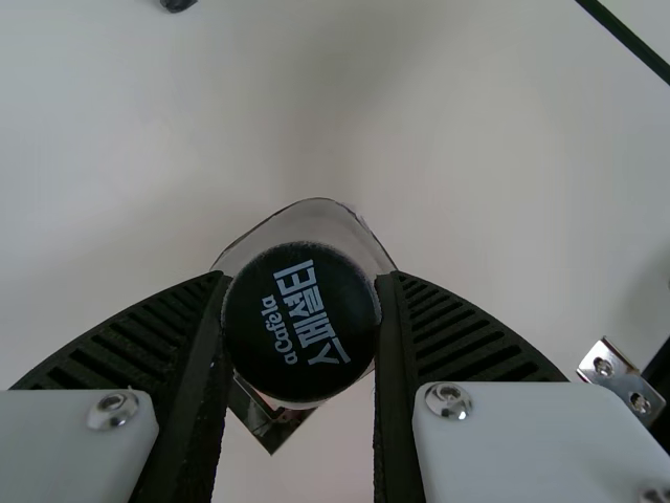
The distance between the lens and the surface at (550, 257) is 32.5 centimeters.
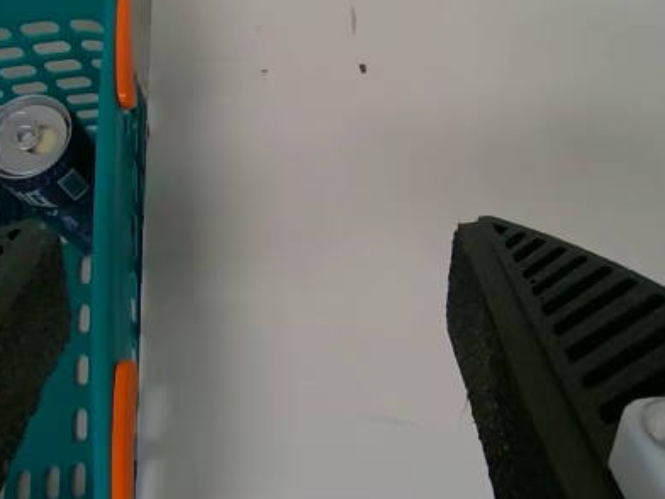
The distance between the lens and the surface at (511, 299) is 9.9 centimeters.
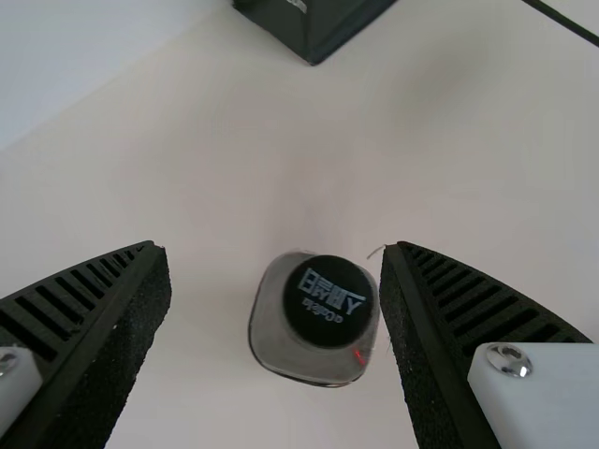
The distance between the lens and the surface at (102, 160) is 34.4 centimeters.
